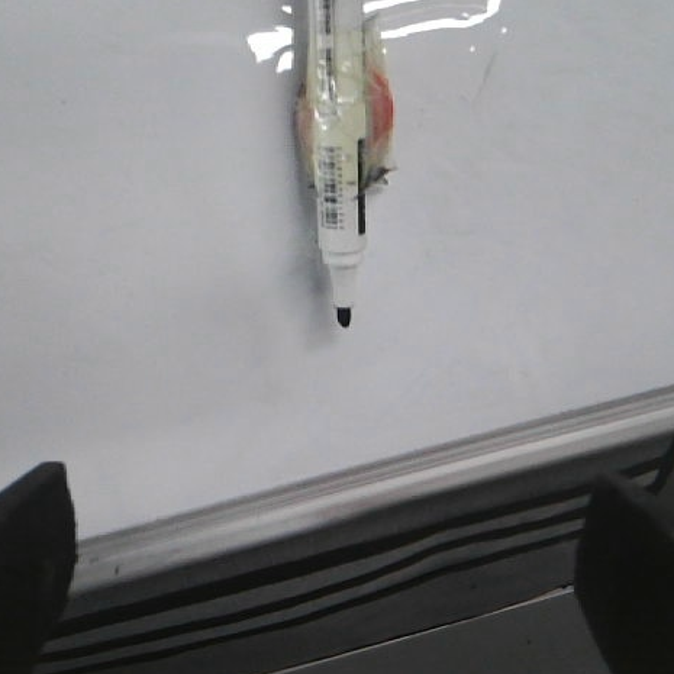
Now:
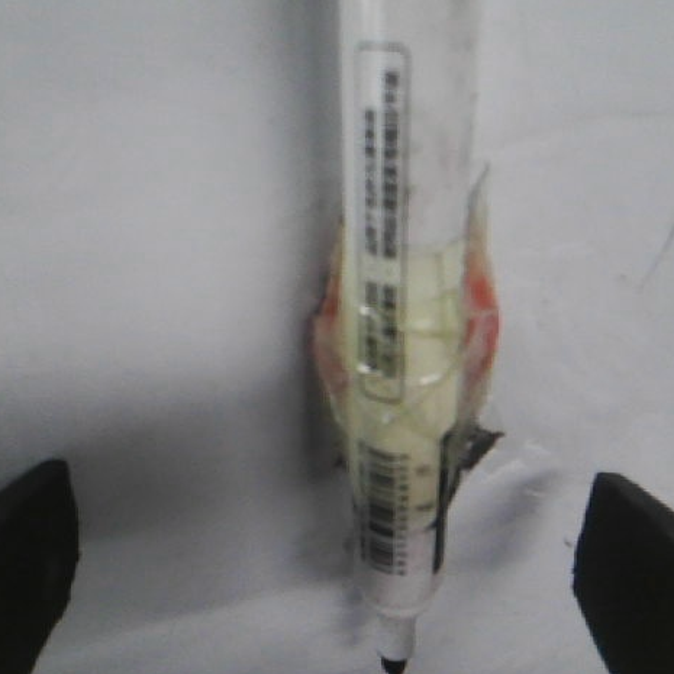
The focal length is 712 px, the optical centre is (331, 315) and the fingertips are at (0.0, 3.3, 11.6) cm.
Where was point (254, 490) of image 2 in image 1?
[263, 224]
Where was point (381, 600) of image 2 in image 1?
[332, 250]
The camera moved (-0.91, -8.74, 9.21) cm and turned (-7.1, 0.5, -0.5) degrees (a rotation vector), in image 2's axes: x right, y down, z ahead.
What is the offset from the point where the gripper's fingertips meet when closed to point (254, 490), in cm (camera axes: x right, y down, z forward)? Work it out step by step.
Match in image 1: (263, 224)
Lens distortion: small
Corrected for the turn = (263, 224) rotated by (7.1, -0.5, 0.5) degrees = (256, 132)
Disparity in y = 132 - 490 = -358 px
Pixels from centre = 132 - 315 = -183 px
Depth = (focal length · move down - pixels from centre · move ahead) / disparity = (712 · (-8.74) - (-183) · 9.21) / (-358) = (-6222.88 - (-1685.43)) / (-358) = -4537.45 / (-358) = 12.7 cm
Right of the camera = (x - centre x) · depth / focal length = (254 - 331) · 12.7 / 712 = -1.4 cm
Down from the camera = (y - centre y) · depth / focal length = (490 - 315) · 12.7 / 712 = 3.1 cm
Offset = (right, down, depth) - fingertips = (-1.4, 3.1, 12.7) - (0.0, 3.3, 11.6) = (-1.4, -0.2, 1.1) cm
Between the fingers? maybe
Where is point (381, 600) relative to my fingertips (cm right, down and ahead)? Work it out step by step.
Match in image 1: (332, 250)
Lens distortion: small
Corrected for the turn = (332, 250) rotated by (7.1, -0.5, 0.5) degrees = (327, 160)
Disparity in y = 160 - 600 = -440 px
Pixels from centre = 160 - 315 = -155 px
Depth = (focal length · move down - pixels from centre · move ahead) / disparity = (712 · (-8.74) - (-155) · 9.21) / (-440) = (-6222.88 - (-1427.55)) / (-440) = -4795.33 / (-440) = 10.9 cm
Right of the camera = (x - centre x) · depth / focal length = (381 - 331) · 10.9 / 712 = 0.8 cm
Down from the camera = (y - centre y) · depth / focal length = (600 - 315) · 10.9 / 712 = 4.4 cm
Offset = (right, down, depth) - fingertips = (0.8, 4.4, 10.9) - (0.0, 3.3, 11.6) = (0.8, 1.1, -0.7) cm
Between the fingers? yes
